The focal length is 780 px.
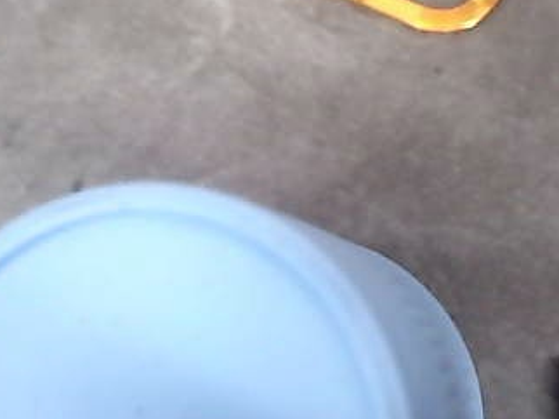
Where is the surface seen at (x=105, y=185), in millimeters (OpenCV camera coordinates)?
(-45, -6, 200)

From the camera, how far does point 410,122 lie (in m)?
0.191

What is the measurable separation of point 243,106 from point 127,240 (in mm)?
122

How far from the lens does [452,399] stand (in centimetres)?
16.9

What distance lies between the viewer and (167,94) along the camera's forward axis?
203mm

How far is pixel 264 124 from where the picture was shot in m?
0.197

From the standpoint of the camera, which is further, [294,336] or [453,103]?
[453,103]

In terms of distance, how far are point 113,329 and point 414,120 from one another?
0.127m

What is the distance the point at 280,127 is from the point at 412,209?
0.127 feet

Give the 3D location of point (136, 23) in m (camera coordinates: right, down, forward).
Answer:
(-0.038, -0.050, 0.209)

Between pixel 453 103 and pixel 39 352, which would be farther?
pixel 453 103

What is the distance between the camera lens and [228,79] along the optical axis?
0.661ft

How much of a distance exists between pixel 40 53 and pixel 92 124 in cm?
2.7

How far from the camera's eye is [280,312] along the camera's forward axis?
0.253 ft

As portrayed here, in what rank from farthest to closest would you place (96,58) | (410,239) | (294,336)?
(96,58) → (410,239) → (294,336)

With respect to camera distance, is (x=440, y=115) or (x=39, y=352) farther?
(x=440, y=115)

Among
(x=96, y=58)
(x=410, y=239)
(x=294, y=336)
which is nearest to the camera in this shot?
(x=294, y=336)

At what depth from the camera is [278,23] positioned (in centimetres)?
20.3

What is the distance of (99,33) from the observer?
0.690ft

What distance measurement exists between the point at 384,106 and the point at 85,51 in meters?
0.081

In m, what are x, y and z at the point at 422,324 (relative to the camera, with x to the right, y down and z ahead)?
(0.028, 0.023, 0.155)

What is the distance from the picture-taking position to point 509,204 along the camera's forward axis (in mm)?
183

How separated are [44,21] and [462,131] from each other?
0.116 m
